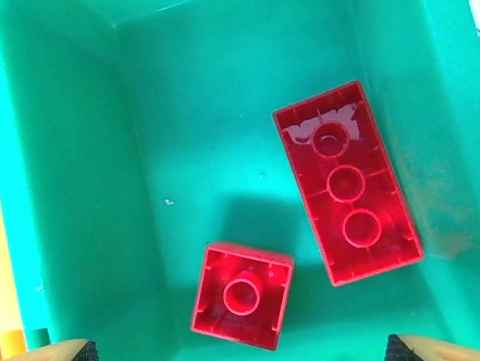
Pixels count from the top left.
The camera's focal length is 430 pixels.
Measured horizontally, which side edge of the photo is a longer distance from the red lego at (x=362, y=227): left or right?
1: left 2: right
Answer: 1: left
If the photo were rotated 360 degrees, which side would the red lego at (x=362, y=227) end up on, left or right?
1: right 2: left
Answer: 1: right
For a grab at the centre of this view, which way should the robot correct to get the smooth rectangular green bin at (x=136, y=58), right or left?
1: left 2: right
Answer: 1: left
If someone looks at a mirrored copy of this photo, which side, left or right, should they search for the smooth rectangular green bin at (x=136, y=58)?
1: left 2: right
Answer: 2: right
